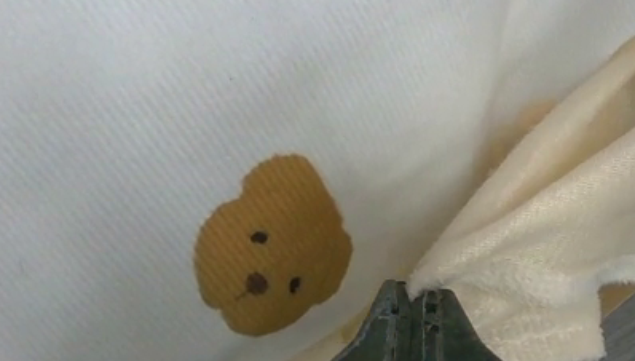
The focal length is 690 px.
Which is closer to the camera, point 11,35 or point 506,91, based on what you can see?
point 11,35

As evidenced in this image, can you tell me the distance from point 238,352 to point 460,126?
0.069 m

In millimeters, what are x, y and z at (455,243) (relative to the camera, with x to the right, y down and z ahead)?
(29, 13, 143)

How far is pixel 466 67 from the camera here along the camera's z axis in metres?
0.148

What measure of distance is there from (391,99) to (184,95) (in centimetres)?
4.1

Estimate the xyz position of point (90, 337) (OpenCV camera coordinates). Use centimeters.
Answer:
(-4.4, 3.1, 14.3)

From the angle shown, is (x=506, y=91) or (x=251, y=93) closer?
(x=251, y=93)

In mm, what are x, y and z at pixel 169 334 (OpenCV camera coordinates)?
(-30, 32, 147)

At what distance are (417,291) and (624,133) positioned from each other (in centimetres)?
6.7

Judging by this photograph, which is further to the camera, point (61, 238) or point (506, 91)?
point (506, 91)

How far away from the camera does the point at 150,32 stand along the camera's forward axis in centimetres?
12.9

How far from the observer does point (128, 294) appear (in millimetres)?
142

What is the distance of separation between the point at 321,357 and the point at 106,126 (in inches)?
2.70

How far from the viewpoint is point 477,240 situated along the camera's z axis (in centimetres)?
14.2

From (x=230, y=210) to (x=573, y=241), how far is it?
7.5cm

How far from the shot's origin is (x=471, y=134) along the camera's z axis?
15.4cm

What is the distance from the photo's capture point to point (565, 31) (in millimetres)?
157

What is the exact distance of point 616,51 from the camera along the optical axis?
6.33 inches

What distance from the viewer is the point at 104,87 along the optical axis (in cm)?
13.1

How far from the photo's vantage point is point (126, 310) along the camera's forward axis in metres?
0.143

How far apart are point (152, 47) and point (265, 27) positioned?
0.79 inches
